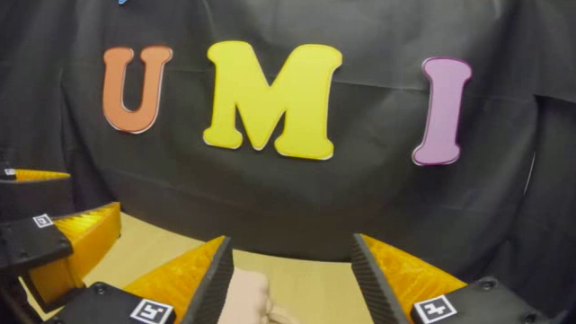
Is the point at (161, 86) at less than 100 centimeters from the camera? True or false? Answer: True.
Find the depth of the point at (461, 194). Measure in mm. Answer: 740
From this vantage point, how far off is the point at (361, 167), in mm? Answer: 756
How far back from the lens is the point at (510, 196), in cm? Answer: 72.9
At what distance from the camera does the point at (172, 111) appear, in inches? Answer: 32.2
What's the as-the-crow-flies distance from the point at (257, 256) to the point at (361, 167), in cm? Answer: 43.0
